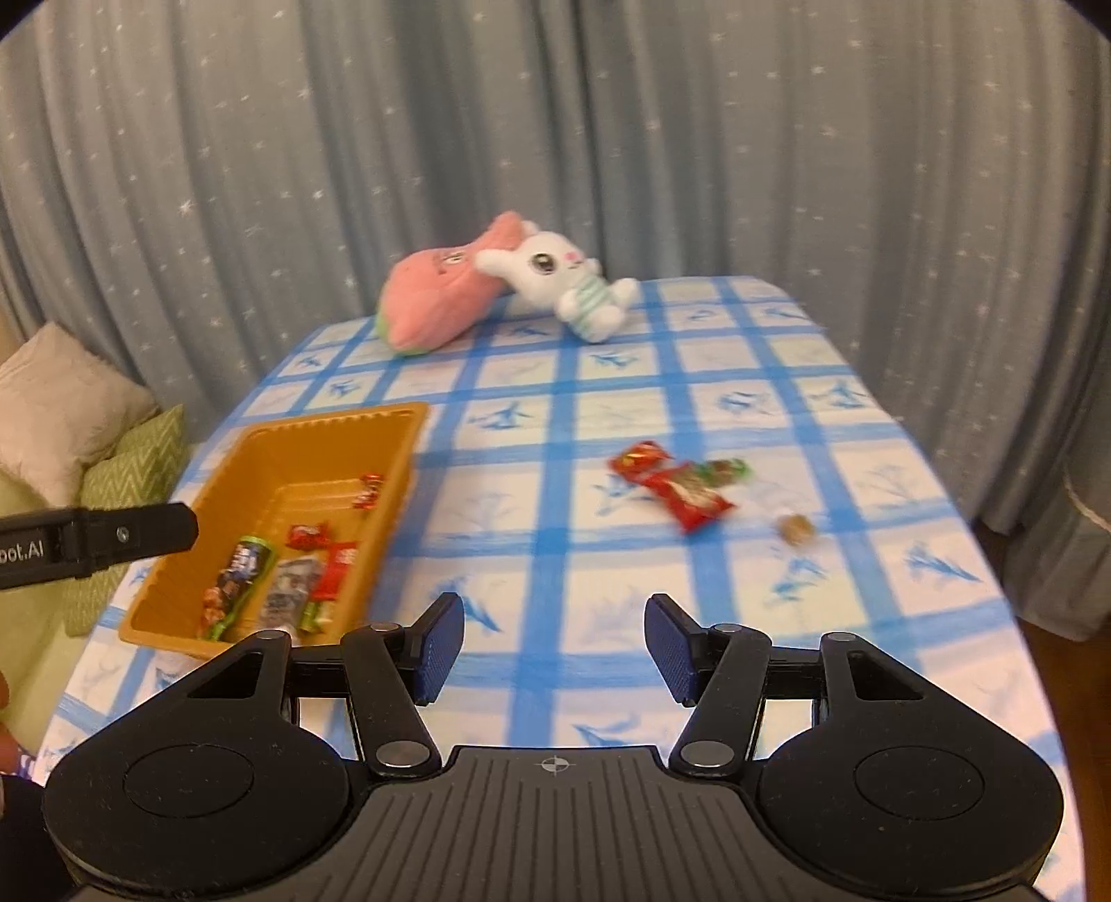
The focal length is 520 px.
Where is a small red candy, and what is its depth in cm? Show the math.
Position in the image: (685, 490)
Endpoints: (665, 470), (711, 520)
Span in pixels = sqrt((711 - 665)^2 + (520 - 470)^2) = 68 px
Real span: about 5.2 cm
Depth = focal length * real span / span in pixels = 520 * 5.2 / 68 = 39.8 cm
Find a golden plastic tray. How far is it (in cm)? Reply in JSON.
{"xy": [287, 471], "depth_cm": 49.0}
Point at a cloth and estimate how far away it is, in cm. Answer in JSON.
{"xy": [519, 518], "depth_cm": 42.0}
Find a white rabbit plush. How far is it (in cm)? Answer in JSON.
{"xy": [546, 270], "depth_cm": 57.3}
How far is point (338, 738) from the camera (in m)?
0.258
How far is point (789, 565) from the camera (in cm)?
34.0
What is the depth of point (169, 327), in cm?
93.7
